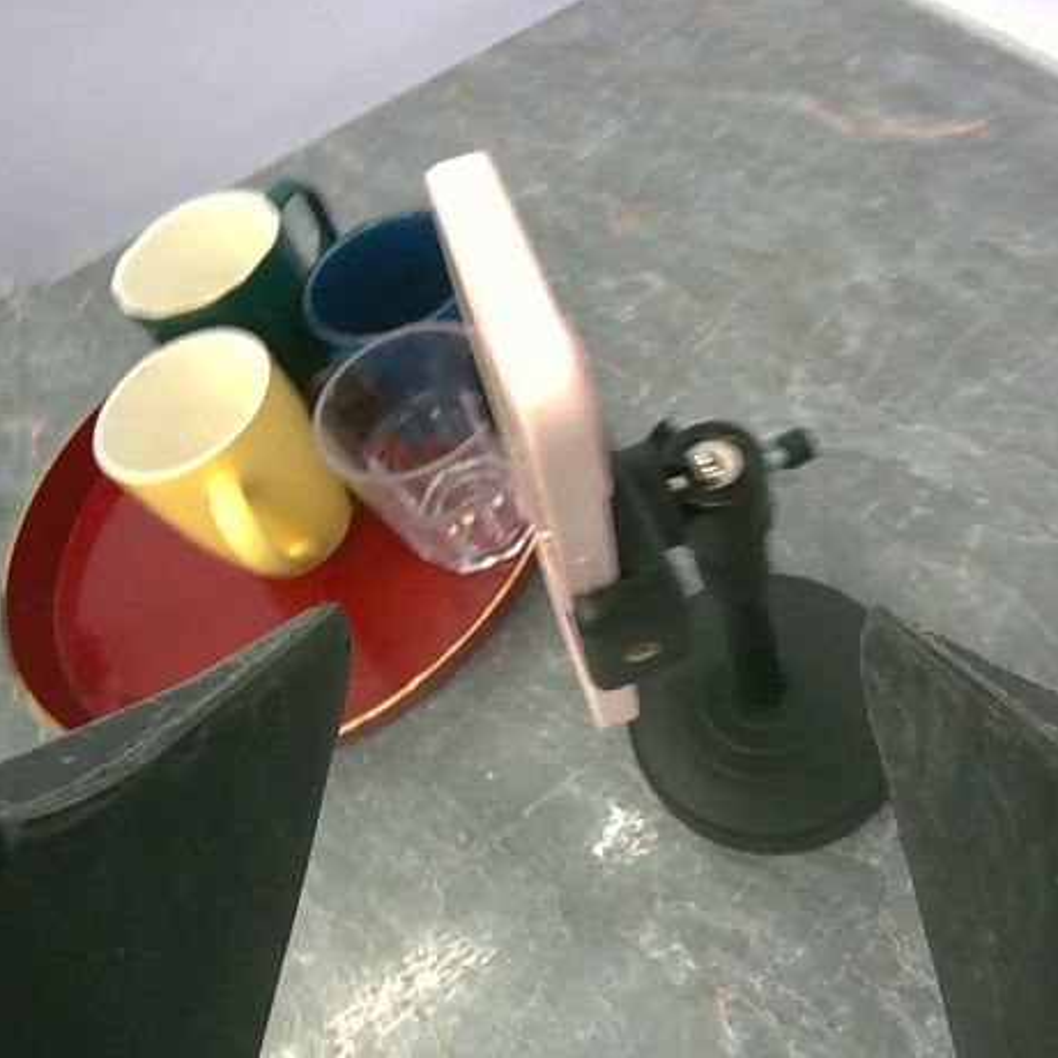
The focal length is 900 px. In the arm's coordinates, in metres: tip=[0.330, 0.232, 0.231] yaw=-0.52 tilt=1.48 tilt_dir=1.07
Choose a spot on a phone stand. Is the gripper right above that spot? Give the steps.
Phone stand: pixel (750, 734)
Where the gripper would land: (719, 909)
Gap right in the picture ≈ 0.018 m
Gap up in the picture ≈ 0.057 m
Picture right, in the arm's axes = (cos(yaw), sin(yaw)) = (cos(-0.52), sin(-0.52)) = (0.868, -0.497)
Picture up, in the arm's axes = (-sin(yaw), cos(yaw)) = (0.497, 0.868)
Move = gap right × picture right + gap up × picture up = 0.018 × (0.868, -0.497) + 0.057 × (0.497, 0.868) = (0.044, 0.041) m
New position = tip + move = (0.330, 0.232) + (0.044, 0.041) = (0.374, 0.273) m
Length of the move = √(0.044² + 0.041²) = 0.060 m
Lined up (within 0.02 m)? 0.060 ≥ 0.02, so no
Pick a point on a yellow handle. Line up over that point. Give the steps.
Yellow handle: pixel (235, 518)
Where the gripper would land: (719, 909)
Gap right in the picture ≈ -0.171 m
Gap up in the picture ≈ 0.130 m
Picture right, in the arm's axes = (cos(yaw), sin(yaw)) = (cos(-0.52), sin(-0.52)) = (0.868, -0.497)
Picture up, in the arm's axes = (-sin(yaw), cos(yaw)) = (0.497, 0.868)
Move = gap right × picture right + gap up × picture up = -0.171 × (0.868, -0.497) + 0.130 × (0.497, 0.868) = (-0.084, 0.198) m
New position = tip + move = (0.330, 0.232) + (-0.084, 0.198) = (0.246, 0.430) m
Length of the move = √((-0.084)² + 0.198²) = 0.215 m
Lined up before the move (within 0.02 m)? 0.215 ≥ 0.02, so no
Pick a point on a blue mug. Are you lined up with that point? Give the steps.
Blue mug: pixel (378, 281)
Where the gripper would land: (719, 909)
Gap right in the picture ≈ -0.149 m
Gap up in the picture ≈ 0.295 m
Picture right, in the arm's axes = (cos(yaw), sin(yaw)) = (cos(-0.52), sin(-0.52)) = (0.868, -0.497)
Picture up, in the arm's axes = (-sin(yaw), cos(yaw)) = (0.497, 0.868)
Move = gap right × picture right + gap up × picture up = -0.149 × (0.868, -0.497) + 0.295 × (0.497, 0.868) = (0.017, 0.330) m
New position = tip + move = (0.330, 0.232) + (0.017, 0.330) = (0.347, 0.562) m
Length of the move = √(0.017² + 0.330²) = 0.330 m
Lined up (within 0.02 m)? 0.330 ≥ 0.02, so no
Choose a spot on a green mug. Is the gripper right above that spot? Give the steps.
Green mug: pixel (215, 263)
Where the gripper would land: (719, 909)
Gap right in the picture ≈ -0.218 m
Gap up in the picture ≈ 0.283 m
Picture right, in the arm's axes = (cos(yaw), sin(yaw)) = (cos(-0.52), sin(-0.52)) = (0.868, -0.497)
Picture up, in the arm's axes = (-sin(yaw), cos(yaw)) = (0.497, 0.868)
Move = gap right × picture right + gap up × picture up = -0.218 × (0.868, -0.497) + 0.283 × (0.497, 0.868) = (-0.049, 0.354) m
New position = tip + move = (0.330, 0.232) + (-0.049, 0.354) = (0.281, 0.586) m
Length of the move = √((-0.049)² + 0.354²) = 0.357 m
Lined up (within 0.02 m)? 0.357 ≥ 0.02, so no
